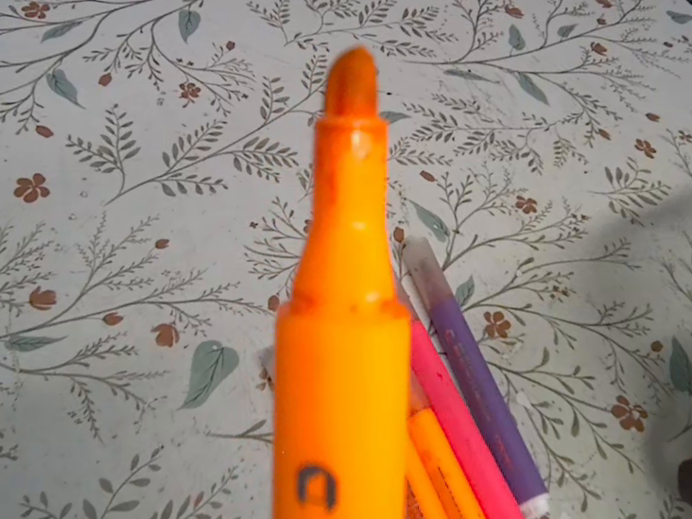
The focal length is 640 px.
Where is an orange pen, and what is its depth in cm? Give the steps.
Pixel: (343, 323)
Opposite edges: (275, 386), (406, 389)
Apparent span = √((406 − 275)² + (389 − 386)²) = 131 px
Physical span ≈ 1.4 cm
Depth = focal length × physical span / apparent span = 640 × 1.4 / 131 = 6.8 cm
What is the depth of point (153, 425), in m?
0.261
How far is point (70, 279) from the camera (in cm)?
28.9
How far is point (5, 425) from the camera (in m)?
0.247
